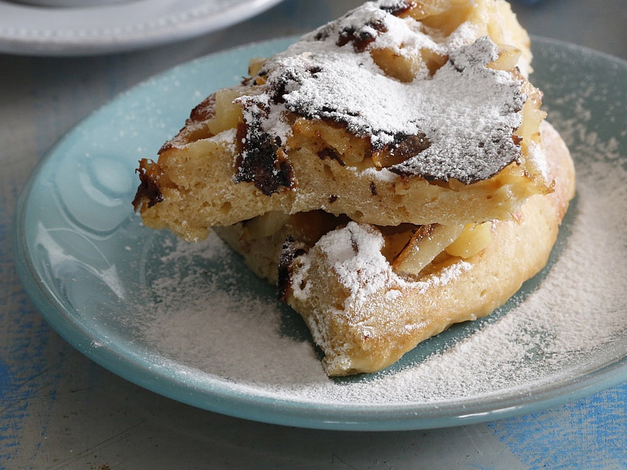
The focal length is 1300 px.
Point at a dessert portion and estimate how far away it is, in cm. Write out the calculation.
Location: (379, 173)
Edges: (149, 226), (551, 129)
Span in pixels = sqrt((551 - 149)^2 + (226 - 129)^2) = 414 px
Real span ≈ 10.7 cm
Depth = focal length * real span / span in pixels = 1300 * 10.7 / 414 = 33.6 cm
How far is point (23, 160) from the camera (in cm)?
43.7
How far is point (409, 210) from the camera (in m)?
0.327
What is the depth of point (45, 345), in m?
0.358
